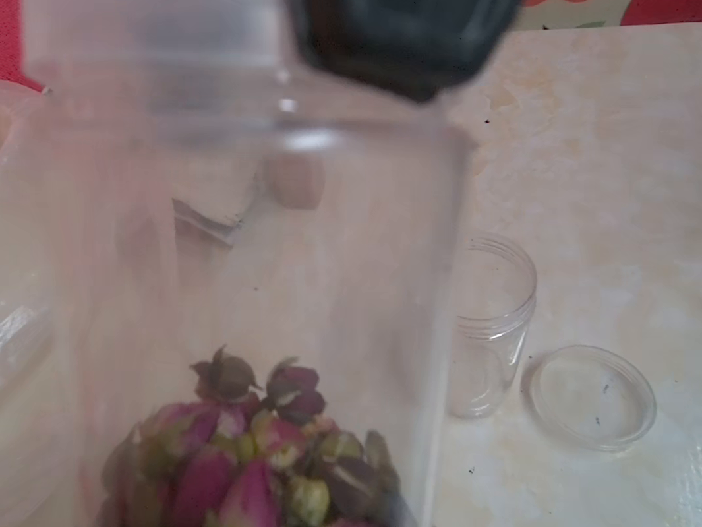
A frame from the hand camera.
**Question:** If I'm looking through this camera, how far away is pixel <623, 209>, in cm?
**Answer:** 44.3 cm

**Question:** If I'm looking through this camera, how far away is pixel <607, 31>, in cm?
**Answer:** 59.9 cm

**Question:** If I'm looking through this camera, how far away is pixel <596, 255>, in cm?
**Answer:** 41.7 cm

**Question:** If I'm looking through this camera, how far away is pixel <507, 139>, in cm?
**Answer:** 51.4 cm

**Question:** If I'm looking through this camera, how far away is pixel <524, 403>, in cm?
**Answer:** 35.0 cm

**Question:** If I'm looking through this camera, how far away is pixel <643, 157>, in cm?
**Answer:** 47.6 cm

